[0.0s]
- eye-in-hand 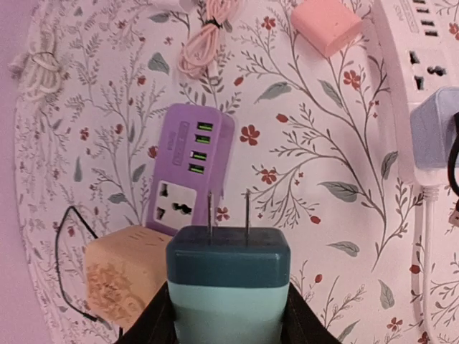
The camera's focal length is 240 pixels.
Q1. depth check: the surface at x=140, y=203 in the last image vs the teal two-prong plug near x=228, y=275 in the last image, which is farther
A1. The surface at x=140, y=203 in the last image.

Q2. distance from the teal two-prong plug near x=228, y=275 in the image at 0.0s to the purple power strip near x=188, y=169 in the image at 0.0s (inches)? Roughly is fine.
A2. About 5 inches.

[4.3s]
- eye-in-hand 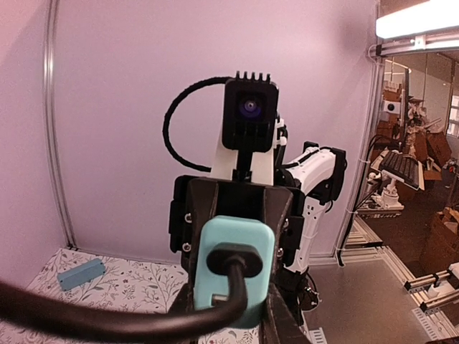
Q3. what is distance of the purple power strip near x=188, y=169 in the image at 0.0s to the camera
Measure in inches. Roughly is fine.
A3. About 7 inches.

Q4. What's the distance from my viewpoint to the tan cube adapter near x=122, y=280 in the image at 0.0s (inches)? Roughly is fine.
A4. About 5 inches.

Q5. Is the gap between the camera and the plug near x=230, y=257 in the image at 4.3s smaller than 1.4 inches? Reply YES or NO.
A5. NO.

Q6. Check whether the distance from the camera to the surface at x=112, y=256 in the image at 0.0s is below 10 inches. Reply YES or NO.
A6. YES.

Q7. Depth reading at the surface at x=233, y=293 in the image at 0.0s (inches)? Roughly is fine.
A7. About 3 inches.

